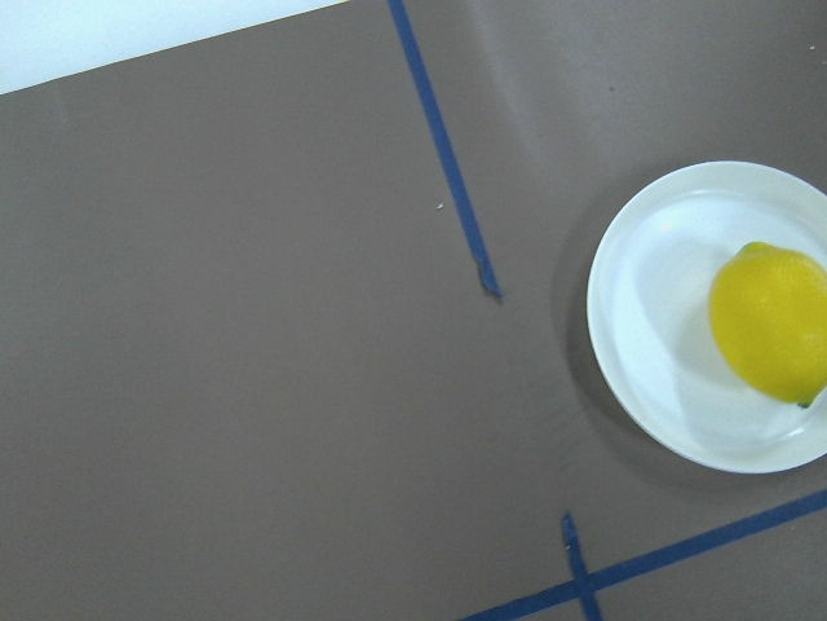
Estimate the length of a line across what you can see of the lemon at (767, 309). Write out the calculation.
Physical size: about 8.4 cm
Opposite edges: (767, 243), (767, 393)
Size in pixels = 393 - 243 = 150 px
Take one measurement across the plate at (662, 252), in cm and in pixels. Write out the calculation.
Physical size: about 18.5 cm
Opposite edges: (706, 163), (706, 465)
Size in pixels = 465 - 163 = 302 px
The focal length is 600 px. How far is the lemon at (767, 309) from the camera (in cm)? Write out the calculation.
Depth = focal length * physical size / size in pixels = 600 * 8.4 / 150 = 33.6 cm
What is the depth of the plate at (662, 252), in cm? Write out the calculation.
Depth = focal length * physical size / size in pixels = 600 * 18.5 / 302 = 36.8 cm
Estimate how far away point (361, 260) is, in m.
0.38
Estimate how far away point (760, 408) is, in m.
0.36
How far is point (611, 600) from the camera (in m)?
0.34
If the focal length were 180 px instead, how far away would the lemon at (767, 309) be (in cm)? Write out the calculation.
Depth = focal length * physical size / size in pixels = 180 * 8.4 / 150 = 10.1 cm
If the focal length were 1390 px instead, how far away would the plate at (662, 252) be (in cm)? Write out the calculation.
Depth = focal length * physical size / size in pixels = 1390 * 18.5 / 302 = 85.1 cm
